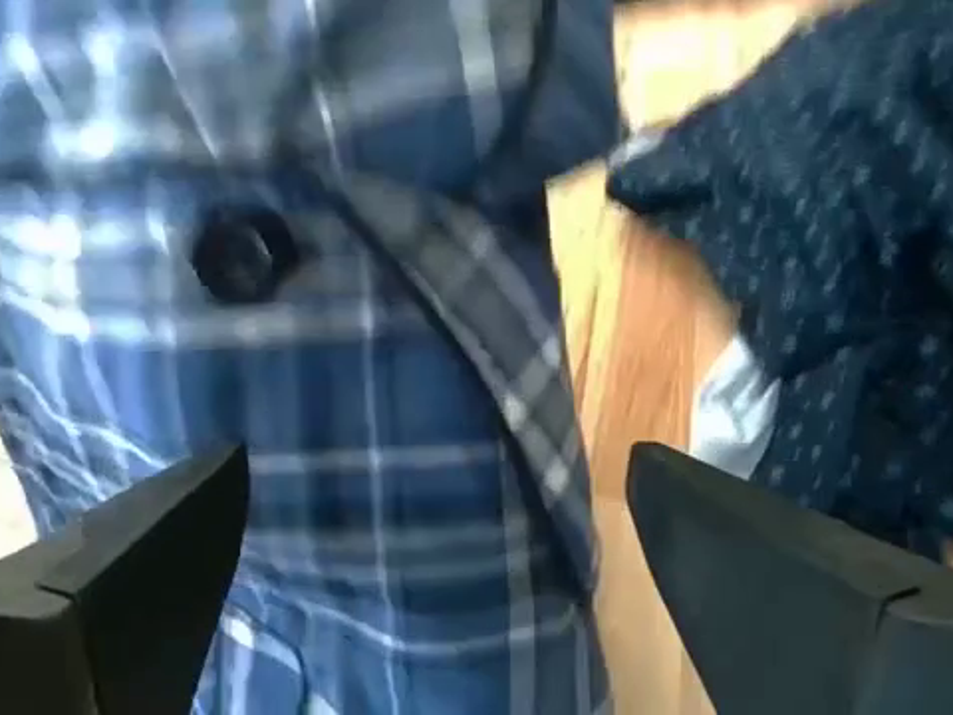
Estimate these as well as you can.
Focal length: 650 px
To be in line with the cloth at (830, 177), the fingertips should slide 6.6in to the right.
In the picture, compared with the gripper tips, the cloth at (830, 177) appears higher.
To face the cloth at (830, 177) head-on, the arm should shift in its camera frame up.
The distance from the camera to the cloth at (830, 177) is 10.1in.
